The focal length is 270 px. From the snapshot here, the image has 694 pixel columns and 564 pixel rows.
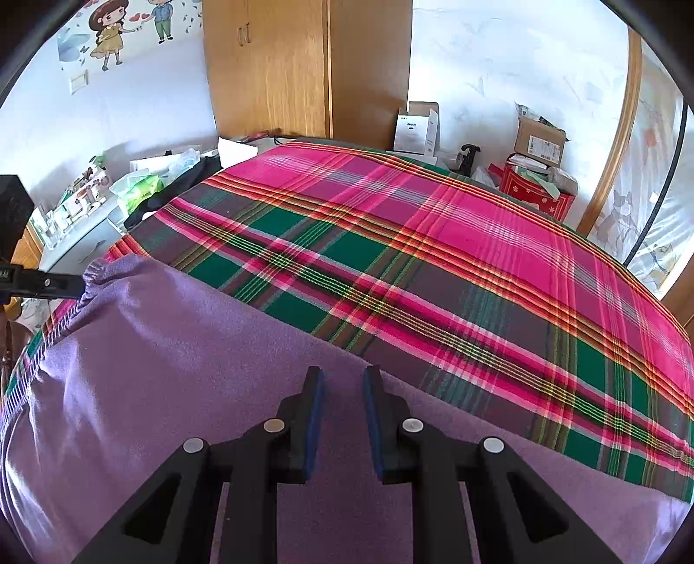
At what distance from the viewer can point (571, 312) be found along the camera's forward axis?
0.160 meters

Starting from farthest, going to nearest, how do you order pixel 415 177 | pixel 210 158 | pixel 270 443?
pixel 210 158 > pixel 415 177 > pixel 270 443

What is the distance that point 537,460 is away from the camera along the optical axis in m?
0.090

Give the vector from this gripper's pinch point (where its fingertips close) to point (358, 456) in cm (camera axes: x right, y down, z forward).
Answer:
(0.5, 2.9, -2.9)

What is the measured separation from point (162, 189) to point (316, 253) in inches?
23.73

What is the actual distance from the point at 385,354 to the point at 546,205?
3.083ft

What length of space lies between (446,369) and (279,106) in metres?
1.060

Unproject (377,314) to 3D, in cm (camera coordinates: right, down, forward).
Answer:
(2.0, 0.6, 15.9)

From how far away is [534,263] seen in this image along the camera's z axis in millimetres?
192

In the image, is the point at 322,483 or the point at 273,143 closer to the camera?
the point at 322,483

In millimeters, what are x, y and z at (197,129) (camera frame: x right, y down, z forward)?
(-790, -934, 1027)

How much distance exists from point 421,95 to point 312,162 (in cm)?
109.2

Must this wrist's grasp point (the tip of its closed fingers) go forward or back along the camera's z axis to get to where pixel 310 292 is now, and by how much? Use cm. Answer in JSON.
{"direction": "forward", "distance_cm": 4.0}

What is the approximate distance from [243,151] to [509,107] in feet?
3.463

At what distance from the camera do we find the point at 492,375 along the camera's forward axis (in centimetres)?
13.2

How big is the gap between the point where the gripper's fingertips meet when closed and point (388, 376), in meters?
0.021

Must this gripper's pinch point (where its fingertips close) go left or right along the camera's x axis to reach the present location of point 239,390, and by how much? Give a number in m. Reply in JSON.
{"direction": "left", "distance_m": 0.053}

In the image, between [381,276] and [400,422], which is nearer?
[400,422]

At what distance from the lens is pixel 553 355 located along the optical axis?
137 millimetres

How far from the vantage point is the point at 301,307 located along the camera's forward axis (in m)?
0.162

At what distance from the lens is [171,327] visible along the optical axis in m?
0.140

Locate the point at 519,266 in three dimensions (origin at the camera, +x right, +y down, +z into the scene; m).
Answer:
(0.147, -0.032, 0.188)

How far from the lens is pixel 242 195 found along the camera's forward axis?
254mm

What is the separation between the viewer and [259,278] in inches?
6.98

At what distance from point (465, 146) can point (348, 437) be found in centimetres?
122.9

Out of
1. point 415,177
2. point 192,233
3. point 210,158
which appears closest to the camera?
point 192,233
